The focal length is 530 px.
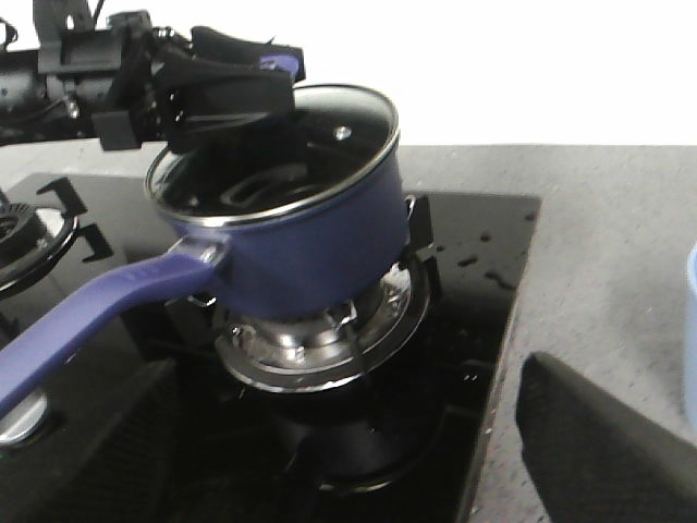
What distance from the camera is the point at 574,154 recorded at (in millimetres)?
541

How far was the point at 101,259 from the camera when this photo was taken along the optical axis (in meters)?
0.582

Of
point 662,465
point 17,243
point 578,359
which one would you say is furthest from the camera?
point 17,243

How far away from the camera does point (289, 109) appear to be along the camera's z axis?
0.318m

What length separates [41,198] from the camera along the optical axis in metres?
0.740

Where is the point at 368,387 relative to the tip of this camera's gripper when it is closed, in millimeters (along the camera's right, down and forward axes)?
(10, 62, 248)

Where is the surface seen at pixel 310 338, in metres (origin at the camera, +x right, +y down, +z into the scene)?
(-0.030, 0.064, 0.386)

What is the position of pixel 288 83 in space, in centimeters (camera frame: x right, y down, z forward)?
(-3.8, -9.7, 31.0)

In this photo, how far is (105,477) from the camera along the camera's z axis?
8.3cm

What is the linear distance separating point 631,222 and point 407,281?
19.4cm

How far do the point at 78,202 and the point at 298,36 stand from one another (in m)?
0.354

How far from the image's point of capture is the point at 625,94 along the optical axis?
501 mm

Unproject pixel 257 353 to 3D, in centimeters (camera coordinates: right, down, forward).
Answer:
(-7.1, 7.7, 39.8)

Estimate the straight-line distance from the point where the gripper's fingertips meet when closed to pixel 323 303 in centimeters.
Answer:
21.9

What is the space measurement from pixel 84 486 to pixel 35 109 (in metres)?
0.285

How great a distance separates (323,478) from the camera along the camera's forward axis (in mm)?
321

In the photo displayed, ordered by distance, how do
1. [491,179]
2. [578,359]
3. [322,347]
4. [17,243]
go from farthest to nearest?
1. [17,243]
2. [491,179]
3. [322,347]
4. [578,359]

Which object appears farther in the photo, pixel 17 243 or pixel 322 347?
pixel 17 243

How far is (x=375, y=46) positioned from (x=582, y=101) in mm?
215

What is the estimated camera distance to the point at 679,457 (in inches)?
2.92

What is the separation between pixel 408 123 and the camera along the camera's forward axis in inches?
24.01

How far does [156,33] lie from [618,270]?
0.359 metres

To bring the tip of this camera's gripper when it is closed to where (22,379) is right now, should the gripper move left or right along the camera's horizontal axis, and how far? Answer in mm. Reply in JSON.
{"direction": "left", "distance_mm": 123}

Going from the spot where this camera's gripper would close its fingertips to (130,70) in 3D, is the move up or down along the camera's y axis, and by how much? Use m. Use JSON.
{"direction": "up", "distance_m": 0.123}

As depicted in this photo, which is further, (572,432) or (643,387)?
(643,387)

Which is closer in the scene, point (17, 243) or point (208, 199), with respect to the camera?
point (208, 199)

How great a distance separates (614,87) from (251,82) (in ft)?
1.192
